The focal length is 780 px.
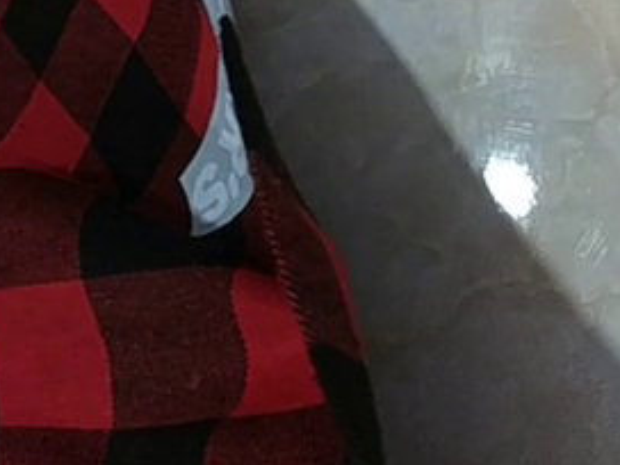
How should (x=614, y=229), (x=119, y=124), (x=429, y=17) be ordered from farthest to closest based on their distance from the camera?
(x=119, y=124) > (x=429, y=17) > (x=614, y=229)

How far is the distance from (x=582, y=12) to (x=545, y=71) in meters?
0.018

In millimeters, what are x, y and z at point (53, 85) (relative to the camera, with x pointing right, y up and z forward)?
(-83, 46, 239)

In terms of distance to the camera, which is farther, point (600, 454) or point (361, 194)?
point (361, 194)

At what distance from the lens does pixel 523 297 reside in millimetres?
193

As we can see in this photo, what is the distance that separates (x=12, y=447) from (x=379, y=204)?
12.4cm

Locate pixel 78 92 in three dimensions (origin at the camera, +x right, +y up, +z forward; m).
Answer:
(-0.073, 0.043, 0.235)

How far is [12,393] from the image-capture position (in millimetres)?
208

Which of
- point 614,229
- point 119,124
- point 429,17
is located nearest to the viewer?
point 614,229

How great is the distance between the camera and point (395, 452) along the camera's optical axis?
208 millimetres

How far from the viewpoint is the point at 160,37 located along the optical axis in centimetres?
22.3

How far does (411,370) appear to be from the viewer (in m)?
0.206

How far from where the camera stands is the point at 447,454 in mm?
201

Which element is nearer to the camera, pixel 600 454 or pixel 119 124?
pixel 600 454

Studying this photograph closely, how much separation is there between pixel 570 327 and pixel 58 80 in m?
0.171

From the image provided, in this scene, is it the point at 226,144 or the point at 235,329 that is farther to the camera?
the point at 226,144

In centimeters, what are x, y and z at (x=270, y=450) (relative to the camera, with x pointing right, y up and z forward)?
(-1.0, -5.2, 18.1)

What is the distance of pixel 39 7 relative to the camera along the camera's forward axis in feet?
0.795

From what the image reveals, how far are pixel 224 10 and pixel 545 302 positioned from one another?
119mm

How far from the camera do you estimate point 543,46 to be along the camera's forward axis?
0.190 m

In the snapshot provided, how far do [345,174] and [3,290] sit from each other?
10.4 cm

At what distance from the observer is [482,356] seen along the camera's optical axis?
19.8 cm

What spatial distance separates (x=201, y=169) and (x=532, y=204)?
3.59 inches
